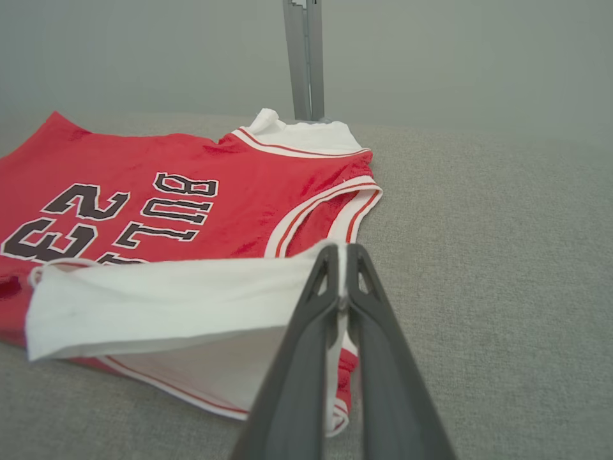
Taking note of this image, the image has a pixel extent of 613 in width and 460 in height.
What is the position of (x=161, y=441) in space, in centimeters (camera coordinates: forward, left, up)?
(15.8, 7.2, -10.5)

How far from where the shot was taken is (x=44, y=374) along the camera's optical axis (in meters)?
0.183

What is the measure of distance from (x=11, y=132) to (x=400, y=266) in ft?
1.784

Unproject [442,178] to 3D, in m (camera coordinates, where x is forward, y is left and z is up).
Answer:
(0.296, -0.133, 0.050)

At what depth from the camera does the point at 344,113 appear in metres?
0.685

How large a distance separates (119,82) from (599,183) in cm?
92.0

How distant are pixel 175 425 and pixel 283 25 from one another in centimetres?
65.5

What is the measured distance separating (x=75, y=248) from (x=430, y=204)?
0.941ft

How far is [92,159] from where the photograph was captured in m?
0.348

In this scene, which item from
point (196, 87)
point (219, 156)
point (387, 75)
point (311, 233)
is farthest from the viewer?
point (196, 87)

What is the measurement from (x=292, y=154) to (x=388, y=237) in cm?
14.3

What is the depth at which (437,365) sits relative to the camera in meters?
0.171

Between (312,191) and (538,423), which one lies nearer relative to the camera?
(538,423)

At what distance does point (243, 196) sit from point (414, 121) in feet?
1.691

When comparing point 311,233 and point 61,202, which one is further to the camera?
point 61,202

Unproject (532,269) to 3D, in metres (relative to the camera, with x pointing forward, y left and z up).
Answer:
(0.212, -0.162, -0.029)

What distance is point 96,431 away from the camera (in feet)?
0.535

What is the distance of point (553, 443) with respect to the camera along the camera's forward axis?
142 mm

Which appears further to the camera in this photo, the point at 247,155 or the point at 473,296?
the point at 247,155

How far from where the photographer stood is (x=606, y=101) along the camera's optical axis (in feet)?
1.757

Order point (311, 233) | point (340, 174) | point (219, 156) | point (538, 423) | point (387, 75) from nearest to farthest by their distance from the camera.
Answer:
point (538, 423) < point (311, 233) < point (340, 174) < point (219, 156) < point (387, 75)

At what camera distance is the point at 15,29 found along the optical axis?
0.720 m

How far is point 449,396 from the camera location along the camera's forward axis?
160 millimetres
